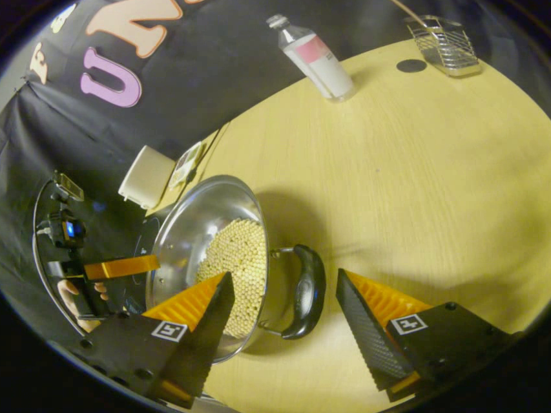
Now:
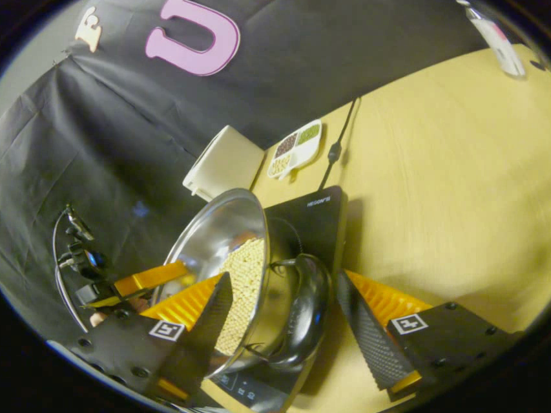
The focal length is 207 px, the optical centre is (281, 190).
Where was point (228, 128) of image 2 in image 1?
[146, 147]
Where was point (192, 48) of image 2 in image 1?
[112, 89]
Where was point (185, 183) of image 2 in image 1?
[120, 191]
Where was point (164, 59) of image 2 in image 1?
[95, 95]
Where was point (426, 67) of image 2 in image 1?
[281, 91]
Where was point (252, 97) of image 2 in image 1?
[159, 122]
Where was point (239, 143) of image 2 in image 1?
[155, 158]
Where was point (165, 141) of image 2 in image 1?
[107, 154]
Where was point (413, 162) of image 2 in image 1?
hidden
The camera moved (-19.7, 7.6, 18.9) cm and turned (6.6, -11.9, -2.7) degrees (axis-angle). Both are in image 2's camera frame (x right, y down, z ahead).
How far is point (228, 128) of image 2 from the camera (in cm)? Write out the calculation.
In image 1: (146, 147)
Lens distortion: too large to triangulate
Depth by eye ≈ 53.8 cm
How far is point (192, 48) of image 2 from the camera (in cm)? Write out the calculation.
In image 1: (112, 89)
Lens distortion: too large to triangulate
Depth by eye ≈ 38.5 cm
